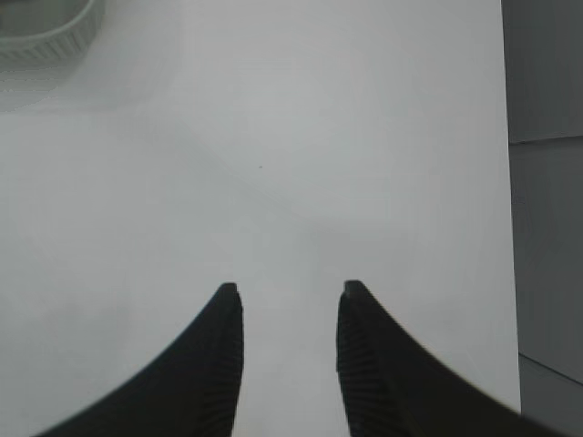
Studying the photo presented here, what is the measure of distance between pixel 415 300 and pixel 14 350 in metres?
0.300

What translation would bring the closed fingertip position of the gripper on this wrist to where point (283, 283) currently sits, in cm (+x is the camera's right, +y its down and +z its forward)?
(-0.6, 3.8, 22.4)

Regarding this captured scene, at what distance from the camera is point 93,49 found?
0.298 metres

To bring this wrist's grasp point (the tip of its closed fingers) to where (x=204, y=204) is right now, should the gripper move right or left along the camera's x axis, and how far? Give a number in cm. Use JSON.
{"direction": "left", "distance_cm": 6.3}

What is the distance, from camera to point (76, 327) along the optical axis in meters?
0.303

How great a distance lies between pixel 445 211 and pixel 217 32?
0.774ft

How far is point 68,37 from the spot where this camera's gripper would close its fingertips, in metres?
0.186

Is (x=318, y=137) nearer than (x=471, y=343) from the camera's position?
Yes

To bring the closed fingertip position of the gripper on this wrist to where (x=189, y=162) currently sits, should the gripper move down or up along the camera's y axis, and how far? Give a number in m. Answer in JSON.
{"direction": "up", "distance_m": 0.054}

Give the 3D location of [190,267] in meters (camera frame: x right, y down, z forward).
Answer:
(-0.074, 0.047, 0.323)

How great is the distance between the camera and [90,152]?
300 millimetres

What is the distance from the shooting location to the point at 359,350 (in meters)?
0.093

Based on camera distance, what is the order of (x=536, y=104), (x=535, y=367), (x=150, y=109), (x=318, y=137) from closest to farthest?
(x=150, y=109), (x=318, y=137), (x=536, y=104), (x=535, y=367)

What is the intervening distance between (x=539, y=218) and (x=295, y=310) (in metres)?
0.442

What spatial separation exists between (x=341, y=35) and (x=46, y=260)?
266 mm

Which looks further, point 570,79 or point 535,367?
point 535,367

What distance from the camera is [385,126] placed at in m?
0.364

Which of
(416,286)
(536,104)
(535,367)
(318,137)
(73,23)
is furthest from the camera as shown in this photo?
(535,367)

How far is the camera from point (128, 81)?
1.001 ft

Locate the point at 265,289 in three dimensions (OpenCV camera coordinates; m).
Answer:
(-0.021, 0.067, 0.341)

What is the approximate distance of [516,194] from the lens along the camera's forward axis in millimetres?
659

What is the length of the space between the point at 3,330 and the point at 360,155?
0.912 feet

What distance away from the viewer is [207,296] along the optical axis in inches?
12.91

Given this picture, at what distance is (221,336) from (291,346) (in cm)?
27.5

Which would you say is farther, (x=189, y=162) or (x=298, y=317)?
(x=298, y=317)

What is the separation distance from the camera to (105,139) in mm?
302

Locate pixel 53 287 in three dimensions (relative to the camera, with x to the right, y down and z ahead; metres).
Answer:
(-0.158, 0.056, 0.297)
